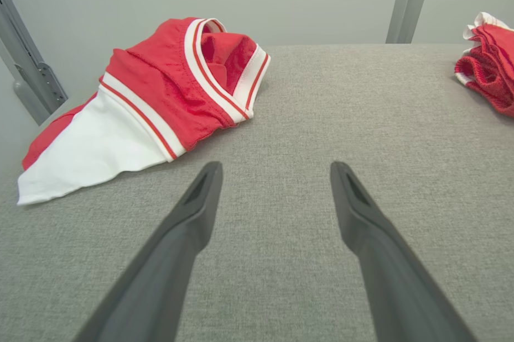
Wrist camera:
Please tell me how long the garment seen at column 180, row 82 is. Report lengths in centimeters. 24.0
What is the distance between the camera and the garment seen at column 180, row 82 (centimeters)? 24.1
